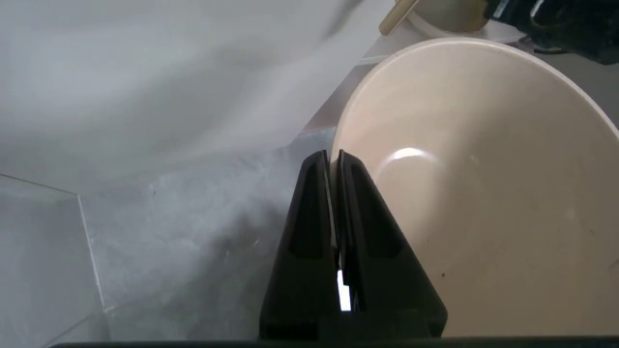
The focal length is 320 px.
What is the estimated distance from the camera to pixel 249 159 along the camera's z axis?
729 mm

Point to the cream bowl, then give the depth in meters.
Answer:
(484, 184), 0.172 meters

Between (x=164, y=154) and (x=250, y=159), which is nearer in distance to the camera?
(x=164, y=154)

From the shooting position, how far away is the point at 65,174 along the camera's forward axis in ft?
1.216

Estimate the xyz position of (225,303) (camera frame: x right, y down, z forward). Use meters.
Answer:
(-0.177, 0.272, 0.670)

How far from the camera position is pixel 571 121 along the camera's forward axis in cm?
14.6

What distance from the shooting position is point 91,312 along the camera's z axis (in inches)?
21.76

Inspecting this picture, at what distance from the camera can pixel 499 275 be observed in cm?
15.5

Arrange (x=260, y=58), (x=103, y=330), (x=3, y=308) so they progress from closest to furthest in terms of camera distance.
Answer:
(x=260, y=58) → (x=3, y=308) → (x=103, y=330)

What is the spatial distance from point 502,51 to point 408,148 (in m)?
0.061

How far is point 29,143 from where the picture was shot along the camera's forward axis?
0.260m

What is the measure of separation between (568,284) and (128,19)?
0.244 metres

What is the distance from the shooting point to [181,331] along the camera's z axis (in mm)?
637

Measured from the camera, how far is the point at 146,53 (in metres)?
0.190

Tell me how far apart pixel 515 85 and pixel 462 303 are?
0.108 meters

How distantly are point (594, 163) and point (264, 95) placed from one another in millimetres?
268

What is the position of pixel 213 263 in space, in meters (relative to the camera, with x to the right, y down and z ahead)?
(-0.204, 0.187, 0.672)

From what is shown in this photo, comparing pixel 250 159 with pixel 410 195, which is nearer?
pixel 410 195
